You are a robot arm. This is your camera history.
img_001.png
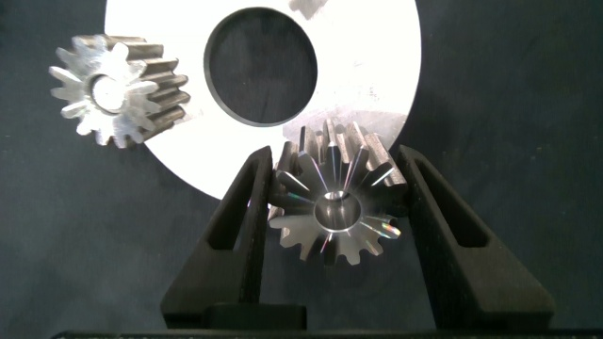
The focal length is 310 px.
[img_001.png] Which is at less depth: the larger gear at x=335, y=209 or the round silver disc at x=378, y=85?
larger gear
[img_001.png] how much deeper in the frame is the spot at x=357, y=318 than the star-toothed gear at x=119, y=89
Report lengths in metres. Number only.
0.079
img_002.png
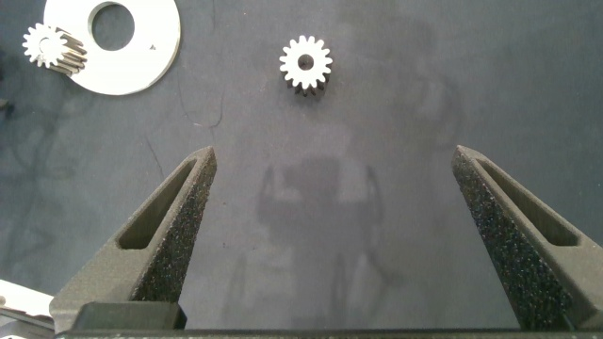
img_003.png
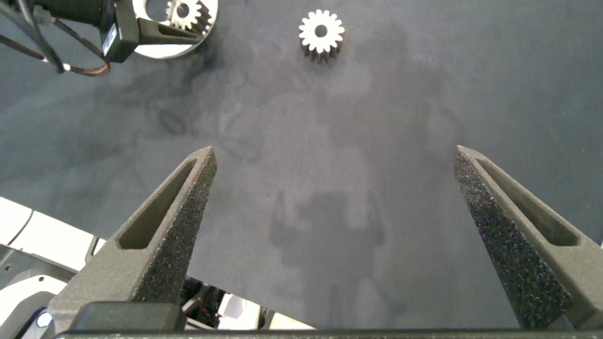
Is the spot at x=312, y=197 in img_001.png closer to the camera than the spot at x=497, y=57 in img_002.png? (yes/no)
Yes.
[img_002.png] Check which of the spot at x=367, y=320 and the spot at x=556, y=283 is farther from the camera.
spot at x=367, y=320
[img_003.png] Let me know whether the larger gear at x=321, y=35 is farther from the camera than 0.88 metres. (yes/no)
No.
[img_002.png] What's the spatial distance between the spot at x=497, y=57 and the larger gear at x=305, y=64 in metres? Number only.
0.198
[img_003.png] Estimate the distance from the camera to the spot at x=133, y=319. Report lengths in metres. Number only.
0.060
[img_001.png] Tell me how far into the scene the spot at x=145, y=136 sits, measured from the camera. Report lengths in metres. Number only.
0.120
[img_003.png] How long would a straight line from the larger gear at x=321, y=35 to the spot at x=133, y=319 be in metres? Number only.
0.354
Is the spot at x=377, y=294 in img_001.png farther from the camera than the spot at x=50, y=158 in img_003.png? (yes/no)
No.
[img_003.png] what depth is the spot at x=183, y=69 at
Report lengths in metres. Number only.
0.379
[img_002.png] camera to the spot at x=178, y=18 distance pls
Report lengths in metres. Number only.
0.312
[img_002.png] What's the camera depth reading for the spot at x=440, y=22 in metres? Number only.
0.312
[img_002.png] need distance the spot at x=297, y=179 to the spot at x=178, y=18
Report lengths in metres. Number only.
0.206
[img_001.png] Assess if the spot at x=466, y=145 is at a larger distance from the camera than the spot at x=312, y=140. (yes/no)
Yes.
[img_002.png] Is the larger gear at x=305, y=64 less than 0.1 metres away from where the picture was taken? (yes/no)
No.
